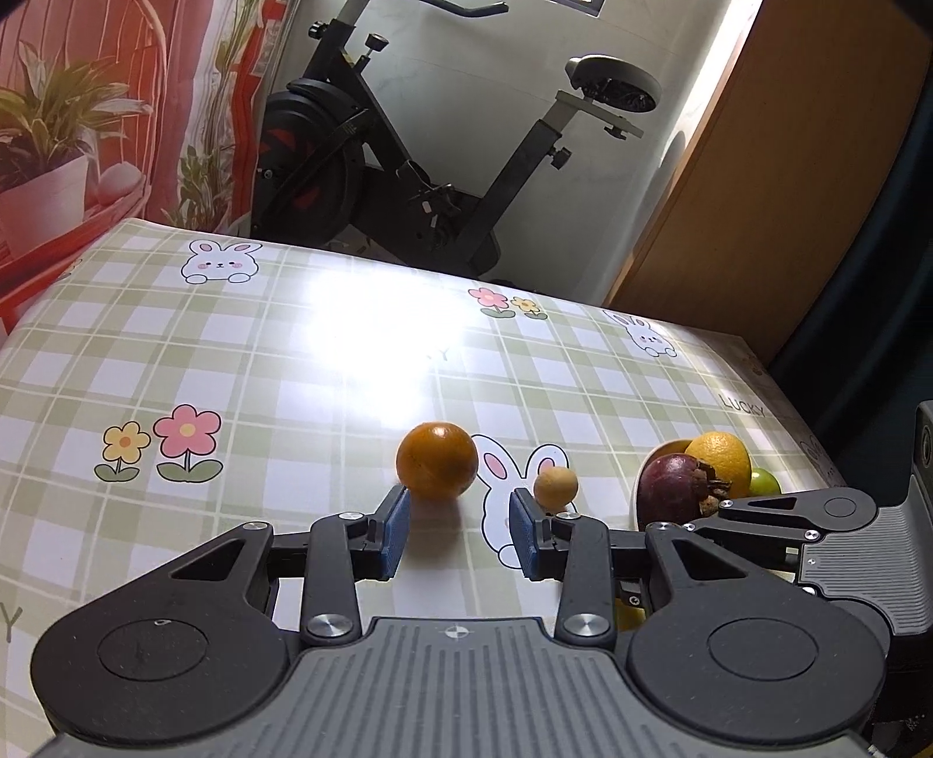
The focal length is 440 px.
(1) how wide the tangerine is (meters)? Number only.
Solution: 0.043
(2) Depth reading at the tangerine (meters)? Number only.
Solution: 0.214
